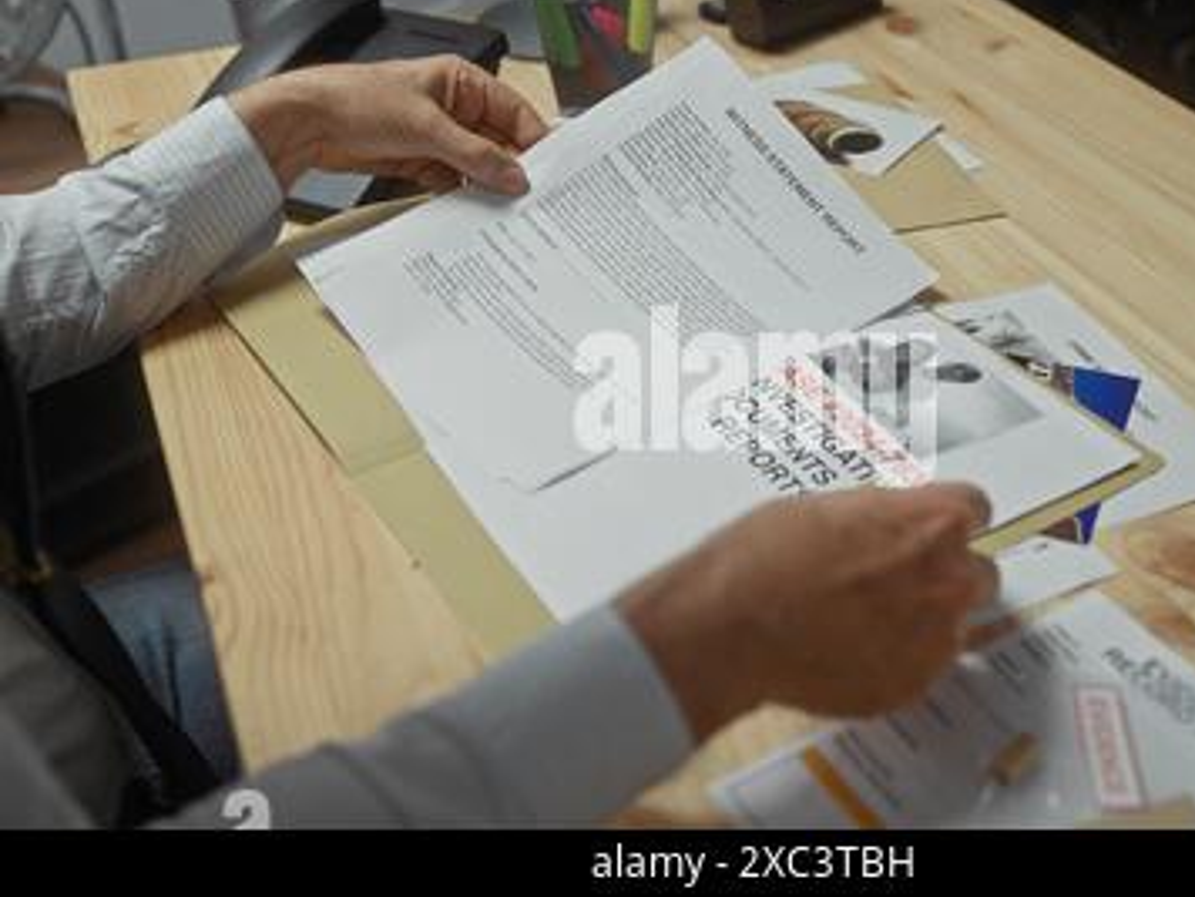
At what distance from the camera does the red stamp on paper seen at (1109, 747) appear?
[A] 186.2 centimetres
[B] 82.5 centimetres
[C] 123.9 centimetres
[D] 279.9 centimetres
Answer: [B]
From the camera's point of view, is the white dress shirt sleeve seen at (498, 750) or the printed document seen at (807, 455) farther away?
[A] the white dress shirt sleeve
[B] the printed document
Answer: [B]
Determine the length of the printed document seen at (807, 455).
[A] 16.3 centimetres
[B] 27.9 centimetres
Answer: [B]
